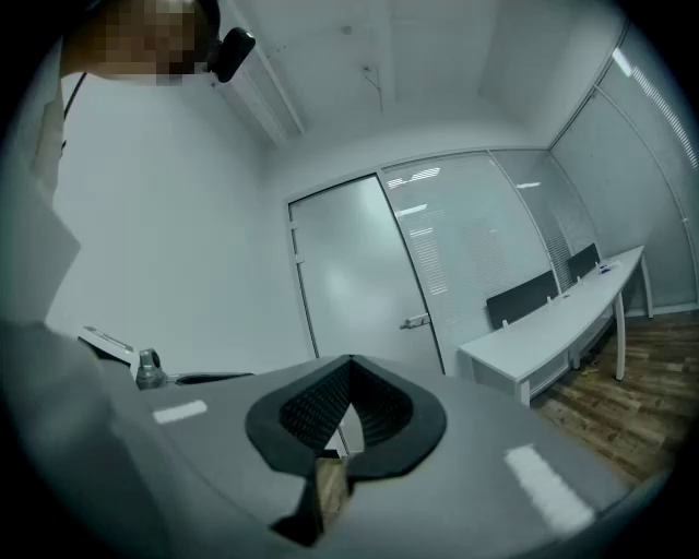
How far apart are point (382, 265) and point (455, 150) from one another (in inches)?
54.94

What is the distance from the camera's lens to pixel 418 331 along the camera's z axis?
41.08 inches

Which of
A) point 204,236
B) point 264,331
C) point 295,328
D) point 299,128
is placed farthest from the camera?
point 299,128

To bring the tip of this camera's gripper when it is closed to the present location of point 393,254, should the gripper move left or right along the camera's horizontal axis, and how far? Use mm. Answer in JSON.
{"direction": "right", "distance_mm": 315}

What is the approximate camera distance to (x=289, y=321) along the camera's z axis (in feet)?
3.916

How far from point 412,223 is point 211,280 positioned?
1361 millimetres

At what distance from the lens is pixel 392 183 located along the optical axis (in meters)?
1.268

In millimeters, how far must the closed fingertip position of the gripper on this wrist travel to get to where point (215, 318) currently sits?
912

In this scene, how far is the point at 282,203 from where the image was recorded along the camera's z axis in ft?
4.661

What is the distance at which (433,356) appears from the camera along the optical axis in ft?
3.259

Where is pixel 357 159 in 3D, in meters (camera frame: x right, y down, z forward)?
(0.061, -1.096, 1.373)

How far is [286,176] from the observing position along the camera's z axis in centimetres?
149.3

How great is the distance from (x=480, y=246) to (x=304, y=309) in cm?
140.9

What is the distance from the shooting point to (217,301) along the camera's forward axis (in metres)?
0.733

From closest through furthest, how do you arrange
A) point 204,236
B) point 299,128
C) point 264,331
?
1. point 204,236
2. point 264,331
3. point 299,128

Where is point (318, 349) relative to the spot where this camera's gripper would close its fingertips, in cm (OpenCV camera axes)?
(-23.3, 49.0, 102.5)

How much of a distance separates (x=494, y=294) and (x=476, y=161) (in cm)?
127.4

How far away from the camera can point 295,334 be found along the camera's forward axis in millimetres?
1169

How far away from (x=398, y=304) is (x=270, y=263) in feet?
3.528

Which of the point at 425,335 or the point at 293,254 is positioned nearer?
the point at 425,335

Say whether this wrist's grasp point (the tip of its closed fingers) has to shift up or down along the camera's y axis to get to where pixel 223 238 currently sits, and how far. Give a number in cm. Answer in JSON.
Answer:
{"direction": "up", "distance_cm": 28.9}

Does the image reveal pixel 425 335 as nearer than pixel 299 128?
Yes

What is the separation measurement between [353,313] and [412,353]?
49.0 cm

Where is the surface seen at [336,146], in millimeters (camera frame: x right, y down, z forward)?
(-149, -1341, 1456)

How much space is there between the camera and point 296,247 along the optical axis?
1.316m

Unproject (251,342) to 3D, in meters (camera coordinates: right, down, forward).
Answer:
(-0.598, 0.401, 0.865)
